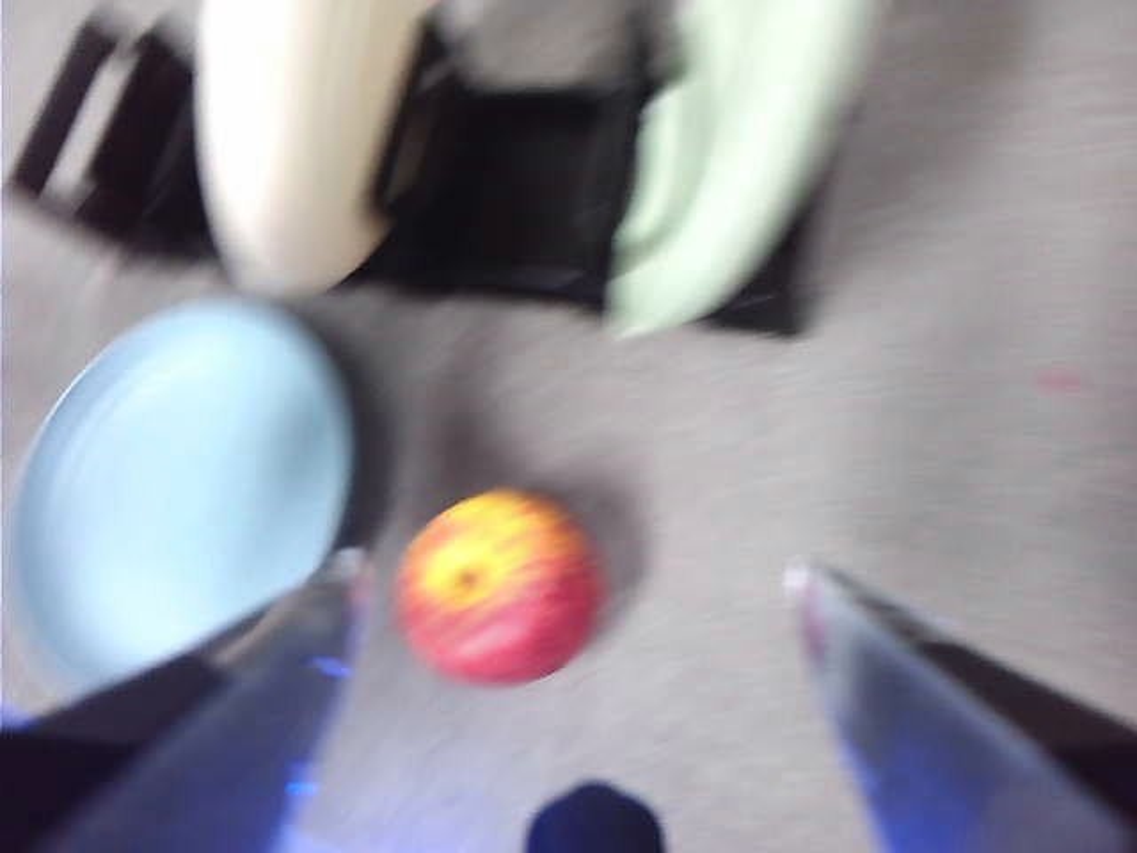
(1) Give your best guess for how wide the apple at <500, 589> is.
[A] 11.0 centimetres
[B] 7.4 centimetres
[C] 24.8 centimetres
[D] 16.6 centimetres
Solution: [B]
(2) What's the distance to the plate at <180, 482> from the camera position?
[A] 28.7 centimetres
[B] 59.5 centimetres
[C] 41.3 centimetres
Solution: [C]
